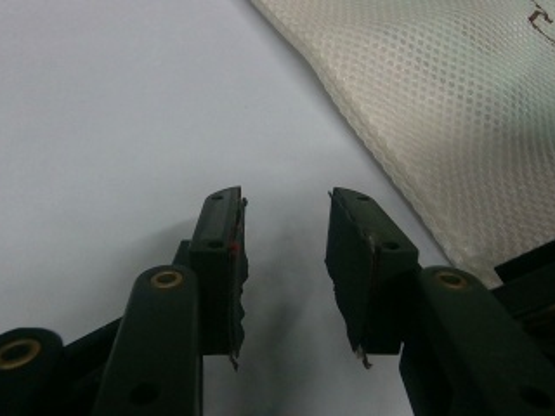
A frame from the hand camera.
The distance separating the bag seen at (472, 111) and pixel (434, 377) is roughly 14.1 centimeters.
The bag seen at (472, 111) and pixel (434, 377) differ in depth, and the closer of them is pixel (434, 377).
Pixel (321, 162) lies at a distance from pixel (84, 120) of about 9.5 centimeters.
Measured from the camera, pixel (115, 87) is 15.3 centimeters away.
Judging by eye, pixel (321, 162) is 15.1 centimeters from the camera.
Measured point to point, pixel (339, 156) and pixel (16, 91) are 13.3 centimeters apart.
